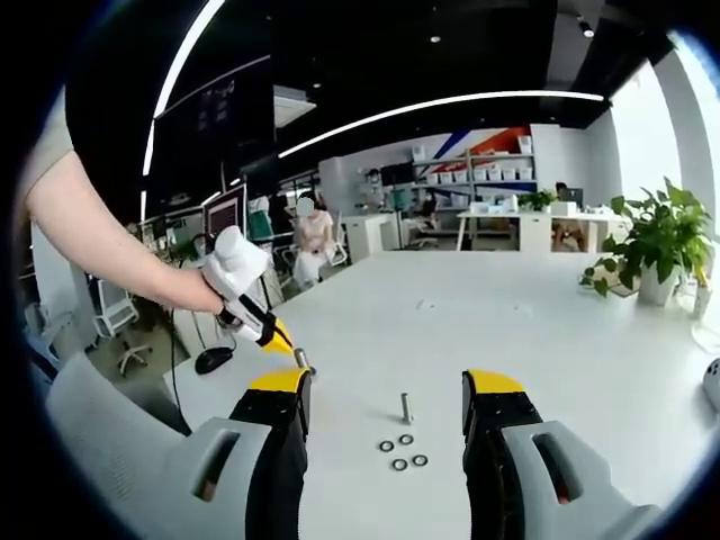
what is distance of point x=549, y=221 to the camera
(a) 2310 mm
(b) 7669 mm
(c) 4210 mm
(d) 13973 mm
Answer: (a)
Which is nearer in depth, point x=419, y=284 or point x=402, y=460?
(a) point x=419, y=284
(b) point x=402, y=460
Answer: (b)
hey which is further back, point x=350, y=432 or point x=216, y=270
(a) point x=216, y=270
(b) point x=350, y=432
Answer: (b)
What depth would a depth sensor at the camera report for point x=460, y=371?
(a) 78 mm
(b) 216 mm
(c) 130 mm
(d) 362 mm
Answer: (d)
